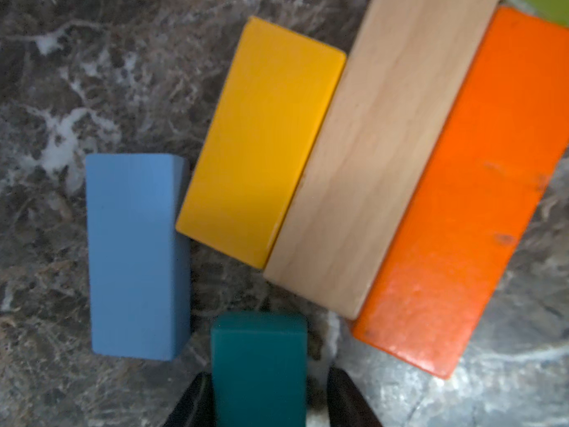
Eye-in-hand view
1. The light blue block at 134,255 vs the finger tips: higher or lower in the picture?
Higher
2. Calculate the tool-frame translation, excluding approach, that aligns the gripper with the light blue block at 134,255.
Left 4.1 cm / up 4.2 cm
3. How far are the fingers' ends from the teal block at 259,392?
1.2 cm
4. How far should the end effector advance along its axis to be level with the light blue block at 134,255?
1.0 cm
